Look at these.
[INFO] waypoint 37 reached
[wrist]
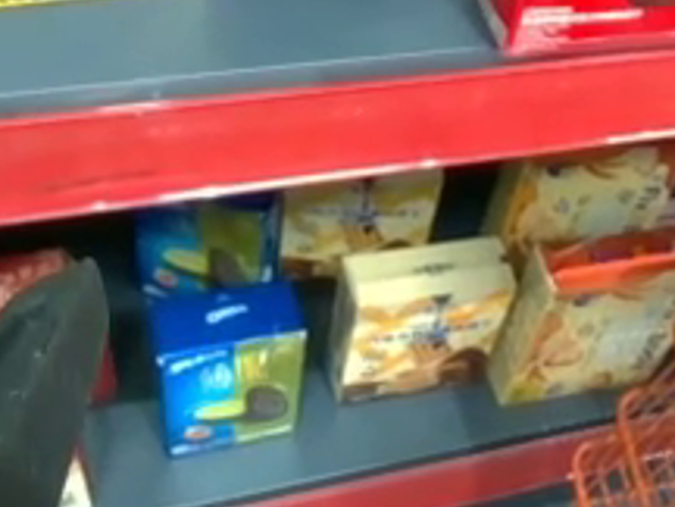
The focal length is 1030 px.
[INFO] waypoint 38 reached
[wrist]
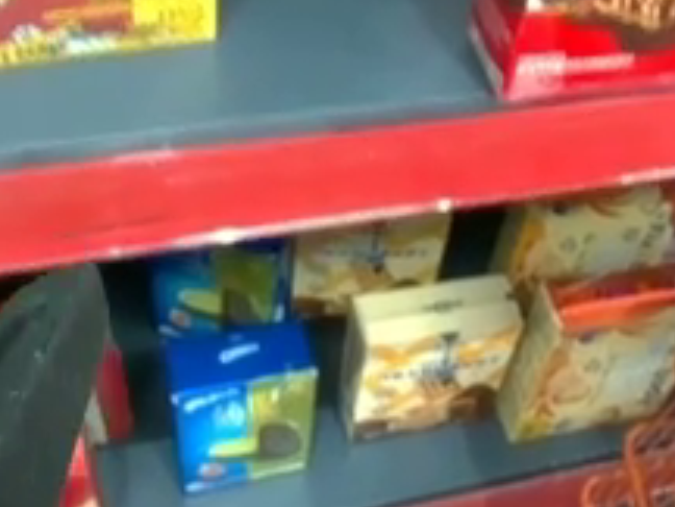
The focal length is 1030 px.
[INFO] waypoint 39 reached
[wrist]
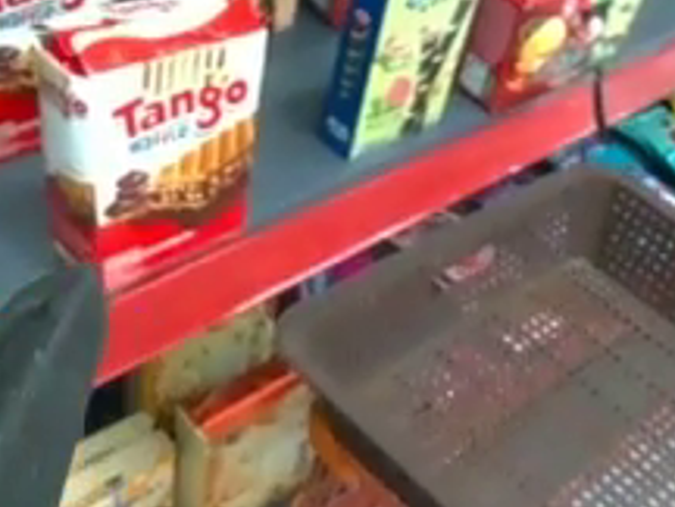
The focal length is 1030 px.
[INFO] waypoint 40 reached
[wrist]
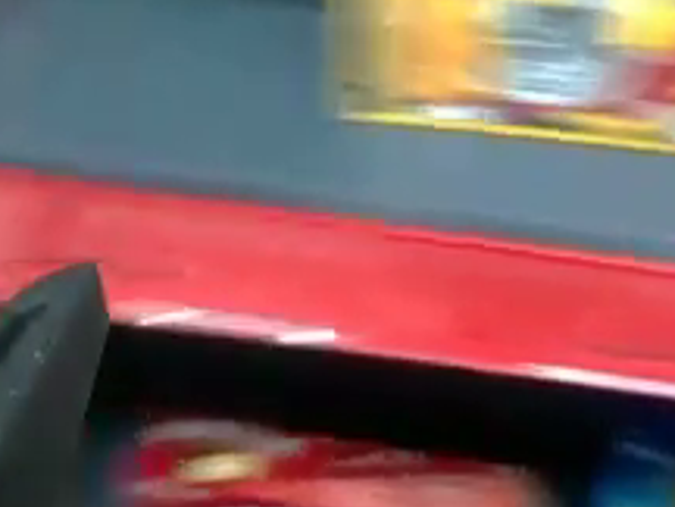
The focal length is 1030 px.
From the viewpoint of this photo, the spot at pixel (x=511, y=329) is 305 mm away.
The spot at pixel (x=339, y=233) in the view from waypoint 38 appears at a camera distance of 791 mm.
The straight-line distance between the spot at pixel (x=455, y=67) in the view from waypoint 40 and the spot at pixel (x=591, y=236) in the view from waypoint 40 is 70 mm.
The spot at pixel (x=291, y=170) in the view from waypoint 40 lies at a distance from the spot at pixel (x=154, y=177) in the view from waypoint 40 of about 42 mm.
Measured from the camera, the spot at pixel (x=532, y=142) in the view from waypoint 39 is 771 mm away.
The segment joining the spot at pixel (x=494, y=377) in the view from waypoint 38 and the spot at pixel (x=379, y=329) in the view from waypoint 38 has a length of 132 mm.
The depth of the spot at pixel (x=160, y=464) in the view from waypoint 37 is 765 mm.
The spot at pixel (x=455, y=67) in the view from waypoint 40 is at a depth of 326 mm.
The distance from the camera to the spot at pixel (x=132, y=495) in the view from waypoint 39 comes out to 870 mm.
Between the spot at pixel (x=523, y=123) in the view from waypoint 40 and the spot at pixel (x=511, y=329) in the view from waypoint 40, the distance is 73 mm.
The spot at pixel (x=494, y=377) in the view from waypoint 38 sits 810 mm from the camera.
